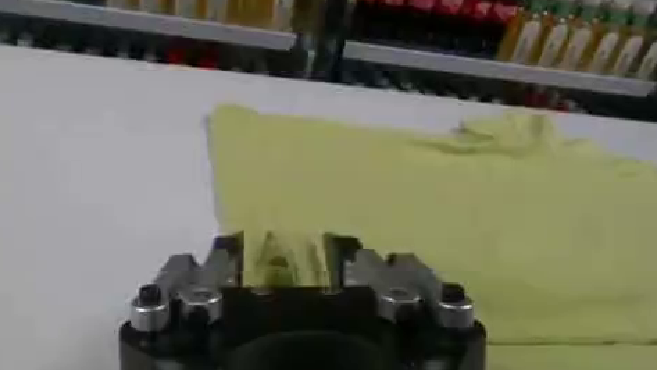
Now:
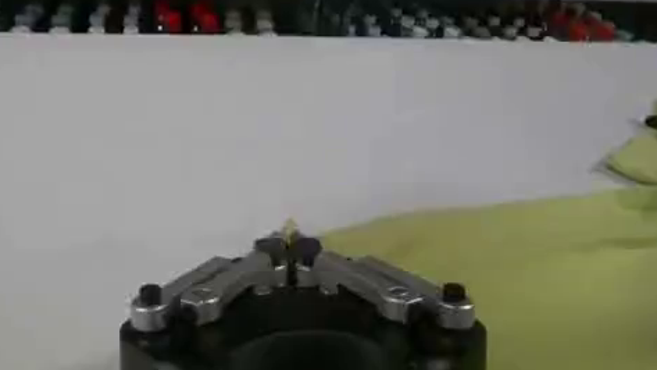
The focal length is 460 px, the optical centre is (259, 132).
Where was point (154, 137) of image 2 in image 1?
[143, 127]
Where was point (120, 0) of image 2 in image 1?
[138, 47]
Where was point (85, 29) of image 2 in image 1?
hidden
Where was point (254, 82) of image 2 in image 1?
[227, 103]
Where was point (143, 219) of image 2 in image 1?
[125, 170]
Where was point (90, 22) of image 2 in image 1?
hidden
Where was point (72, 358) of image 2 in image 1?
[64, 232]
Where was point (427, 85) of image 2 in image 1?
[364, 120]
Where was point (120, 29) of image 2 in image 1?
hidden
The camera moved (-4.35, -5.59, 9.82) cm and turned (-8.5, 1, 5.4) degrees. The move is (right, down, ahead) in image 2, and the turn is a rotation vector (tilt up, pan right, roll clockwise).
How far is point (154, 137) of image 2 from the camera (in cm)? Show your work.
Same point in image 1: (143, 127)
Lens distortion: small
Corrected for the turn = (143, 127) rotated by (8.5, -1, -5.4) degrees = (130, 70)
Disparity in y = 70 - 137 = -67 px
Pixels from centre = 70 - 132 = -62 px
Depth = (focal length * move down - pixels from centre * move ahead) / disparity = (460 * (-5.59) - (-62) * 9.82) / (-67) = (-2571.4 - (-608.84)) / (-67) = -1962.56 / (-67) = 29.3 cm
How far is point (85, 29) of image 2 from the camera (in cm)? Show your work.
Same point in image 1: hidden, so can't triangulate
Depth ≈ 94.1 cm
